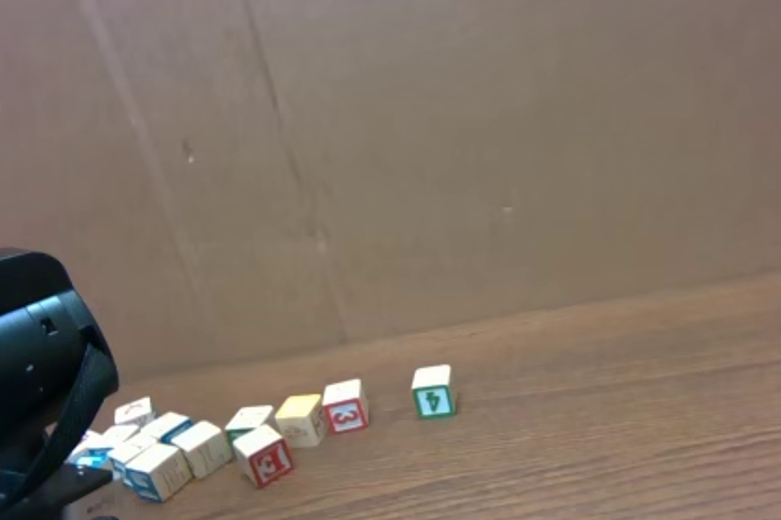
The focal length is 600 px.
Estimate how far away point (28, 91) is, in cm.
55.0
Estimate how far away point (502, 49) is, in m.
0.527
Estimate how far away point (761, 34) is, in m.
0.519
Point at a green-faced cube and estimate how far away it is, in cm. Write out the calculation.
Pixel: (433, 398)
Edges: (429, 366), (436, 418)
Size in the image = sqrt((436 - 429)^2 + (418 - 366)^2) = 52 px
Physical size ≈ 4.1 cm
Depth = focal length * physical size / size in the image = 600 * 4.1 / 52 = 47.3 cm
